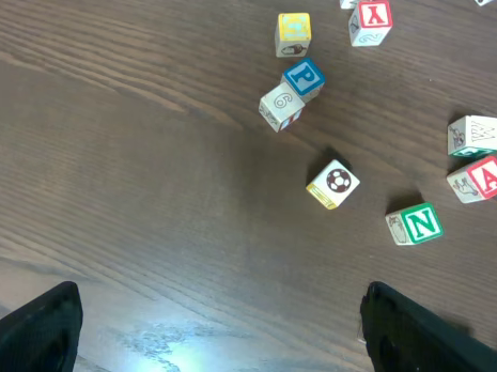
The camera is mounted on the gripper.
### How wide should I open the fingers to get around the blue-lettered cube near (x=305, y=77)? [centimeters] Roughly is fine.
4 cm

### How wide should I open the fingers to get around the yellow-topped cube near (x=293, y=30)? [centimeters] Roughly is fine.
3 cm

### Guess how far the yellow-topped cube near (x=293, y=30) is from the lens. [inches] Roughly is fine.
13 in

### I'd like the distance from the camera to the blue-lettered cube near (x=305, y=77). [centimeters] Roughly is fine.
32 cm

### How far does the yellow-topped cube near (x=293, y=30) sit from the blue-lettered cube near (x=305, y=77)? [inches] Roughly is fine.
2 in

